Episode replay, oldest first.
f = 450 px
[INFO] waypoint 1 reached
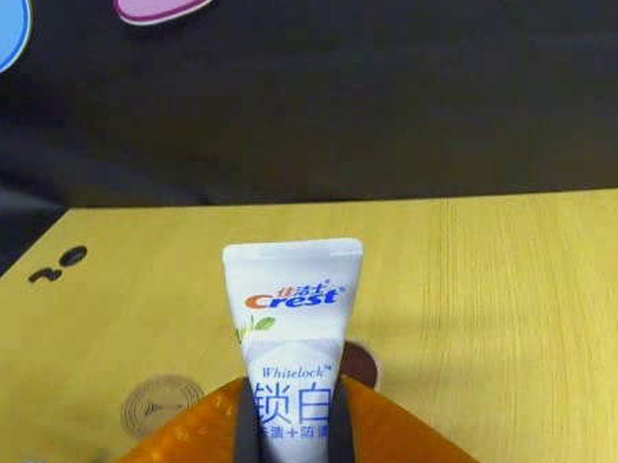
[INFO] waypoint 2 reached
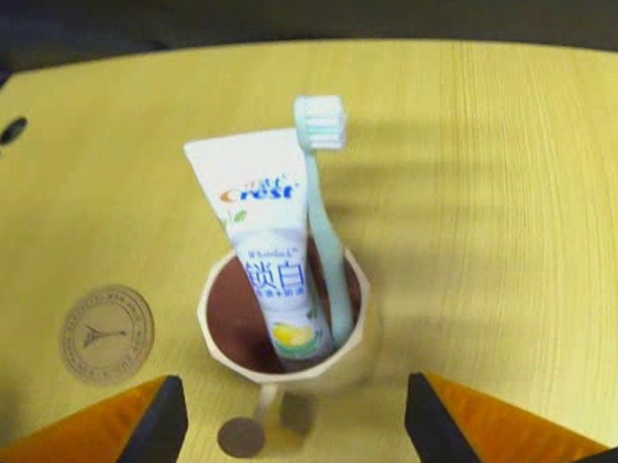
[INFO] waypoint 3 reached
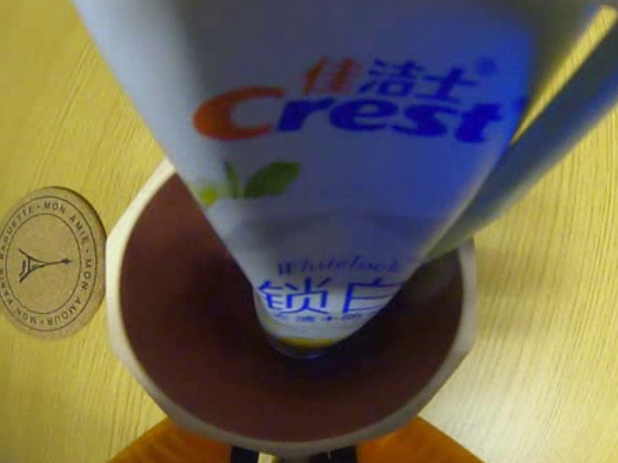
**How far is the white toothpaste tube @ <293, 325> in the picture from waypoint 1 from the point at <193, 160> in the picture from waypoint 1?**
0.474 m

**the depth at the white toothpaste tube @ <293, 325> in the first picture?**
0.140 m

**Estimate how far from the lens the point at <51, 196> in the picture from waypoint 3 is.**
0.227 m

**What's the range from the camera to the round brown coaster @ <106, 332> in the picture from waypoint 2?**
0.318 m

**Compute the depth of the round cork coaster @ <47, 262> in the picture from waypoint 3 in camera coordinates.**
0.222 m

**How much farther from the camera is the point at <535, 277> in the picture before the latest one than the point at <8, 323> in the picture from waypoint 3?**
0.041 m

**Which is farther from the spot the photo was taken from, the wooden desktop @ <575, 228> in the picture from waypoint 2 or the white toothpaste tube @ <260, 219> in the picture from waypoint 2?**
the wooden desktop

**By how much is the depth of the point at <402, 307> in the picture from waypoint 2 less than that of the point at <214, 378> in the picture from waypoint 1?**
0.127 m

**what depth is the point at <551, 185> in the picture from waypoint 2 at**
0.292 m

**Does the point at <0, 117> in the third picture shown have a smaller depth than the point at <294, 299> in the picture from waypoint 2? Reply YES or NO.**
NO

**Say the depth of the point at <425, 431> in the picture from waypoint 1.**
0.108 m

